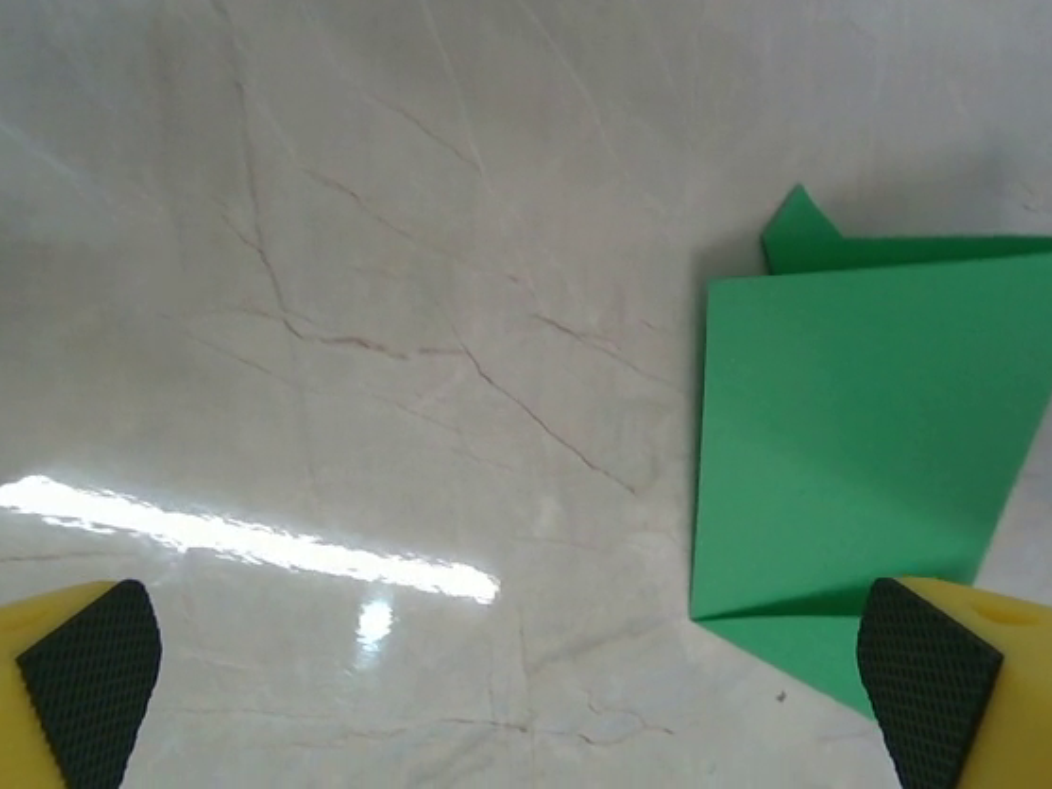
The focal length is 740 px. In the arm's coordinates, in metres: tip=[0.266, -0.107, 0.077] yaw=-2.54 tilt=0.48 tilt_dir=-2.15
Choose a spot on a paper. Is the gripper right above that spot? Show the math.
Paper: pixel (869, 450)
Spot straight below the gripper: (367, 440)
Gap right in the image ≈ 0.137 m
Gap up in the image ≈ -0.027 m
Image right, in the arm's axes = (cos(yaw), sin(yaw)) = (cos(-2.54), sin(-2.54)) = (-0.824, -0.566)
Image up, in the arm's axes = (-sin(yaw), cos(yaw)) = (0.566, -0.824)
Move = gap right × image right + gap up × image up = 0.137 × (-0.824, -0.566) + (-0.027) × (0.566, -0.824) = (-0.128, -0.055) m
New position = tip + move = (0.266, -0.107) + (-0.128, -0.055) = (0.138, -0.162) m
Length of the move = √((-0.128)² + (-0.055)²) = 0.139 m
Lined up (within 0.02 m)? 0.139 ≥ 0.02, so no
